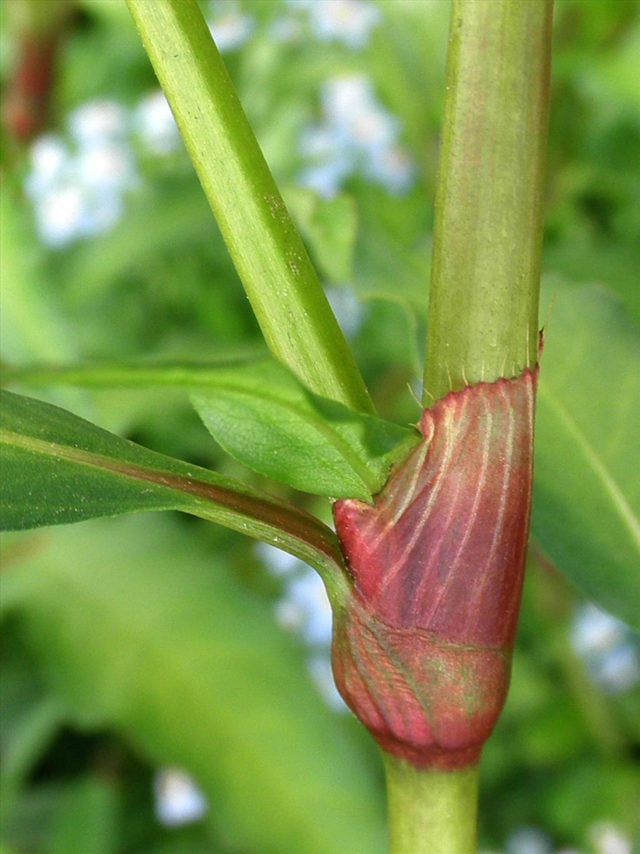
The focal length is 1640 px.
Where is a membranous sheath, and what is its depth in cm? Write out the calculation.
Position in the image: (439, 576)
Edge pixels: (402, 758), (480, 385)
Size in pixels = sqrt((480 - 402)^2 + (758 - 385)^2) = 381 px
Physical size ≈ 1.5 cm
Depth = focal length * physical size / size in pixels = 1640 * 1.5 / 381 = 6.5 cm
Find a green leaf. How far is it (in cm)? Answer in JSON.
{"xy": [300, 432], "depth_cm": 6.5}
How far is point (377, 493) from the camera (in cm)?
6.6
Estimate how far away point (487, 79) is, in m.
0.064
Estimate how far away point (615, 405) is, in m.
0.085
